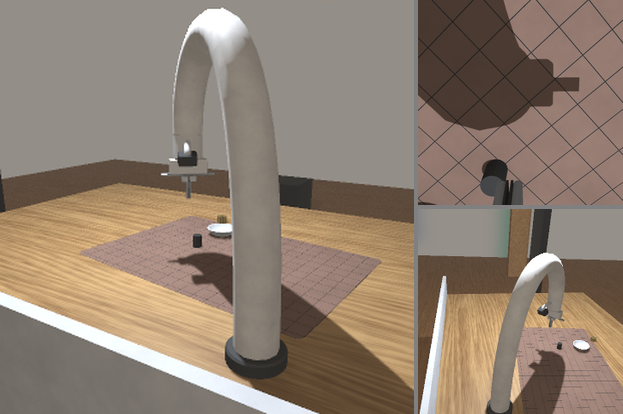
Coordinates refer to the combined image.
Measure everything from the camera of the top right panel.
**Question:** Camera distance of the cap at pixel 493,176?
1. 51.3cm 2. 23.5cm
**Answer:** 2.

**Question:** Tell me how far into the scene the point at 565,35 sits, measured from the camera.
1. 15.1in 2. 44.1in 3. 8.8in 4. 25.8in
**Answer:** 3.

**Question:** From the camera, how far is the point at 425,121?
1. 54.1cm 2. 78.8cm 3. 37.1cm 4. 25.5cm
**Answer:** 4.

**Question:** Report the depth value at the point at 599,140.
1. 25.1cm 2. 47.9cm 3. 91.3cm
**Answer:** 1.

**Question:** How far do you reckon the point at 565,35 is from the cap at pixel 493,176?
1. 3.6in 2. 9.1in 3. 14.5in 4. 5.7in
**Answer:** 4.

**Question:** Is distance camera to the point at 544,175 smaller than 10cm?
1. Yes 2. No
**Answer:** 2.

